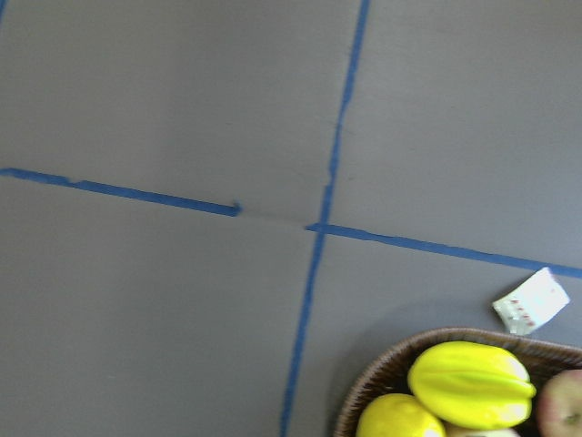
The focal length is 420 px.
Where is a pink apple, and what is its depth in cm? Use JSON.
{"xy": [558, 410], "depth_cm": 36.3}
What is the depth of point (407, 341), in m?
0.38
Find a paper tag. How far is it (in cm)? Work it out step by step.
Position in the image: (538, 299)
Endpoints: (519, 286), (545, 323)
Size in the image = sqrt((545 - 519)^2 + (323 - 286)^2) = 45 px
Real size: about 4.3 cm
Distance from the camera = focal length * real size / size in the image = 420 * 4.3 / 45 = 40.1 cm
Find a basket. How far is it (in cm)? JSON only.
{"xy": [544, 359], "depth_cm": 39.2}
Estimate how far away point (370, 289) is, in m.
0.43
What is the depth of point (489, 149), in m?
0.46
